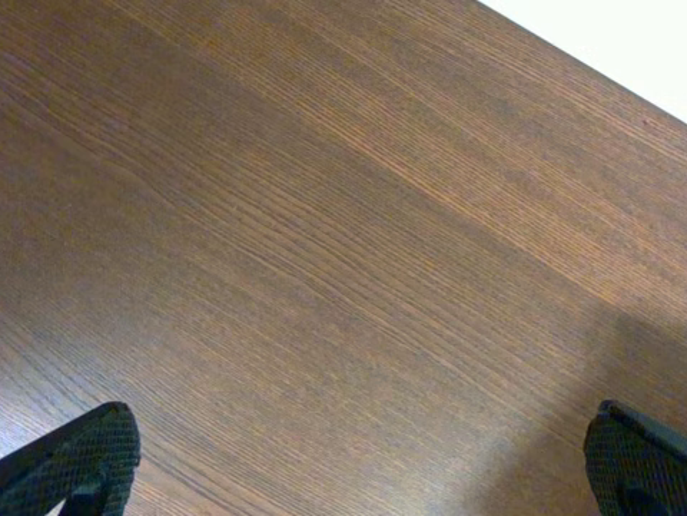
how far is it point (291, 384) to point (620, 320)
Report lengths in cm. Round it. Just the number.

25

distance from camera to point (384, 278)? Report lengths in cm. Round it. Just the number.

34

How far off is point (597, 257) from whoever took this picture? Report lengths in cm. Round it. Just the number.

34

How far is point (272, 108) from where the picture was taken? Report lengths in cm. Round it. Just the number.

36

